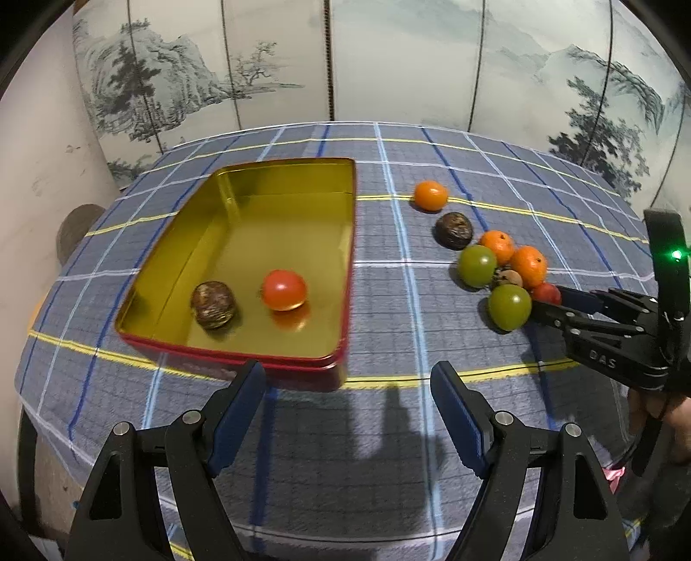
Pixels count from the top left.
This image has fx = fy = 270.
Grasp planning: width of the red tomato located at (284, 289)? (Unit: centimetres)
3 centimetres
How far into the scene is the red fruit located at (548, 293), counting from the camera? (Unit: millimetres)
180 millimetres
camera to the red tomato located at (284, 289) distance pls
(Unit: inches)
7 inches
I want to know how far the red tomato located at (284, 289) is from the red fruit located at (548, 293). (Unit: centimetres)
22 centimetres
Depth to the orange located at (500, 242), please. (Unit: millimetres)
215 millimetres
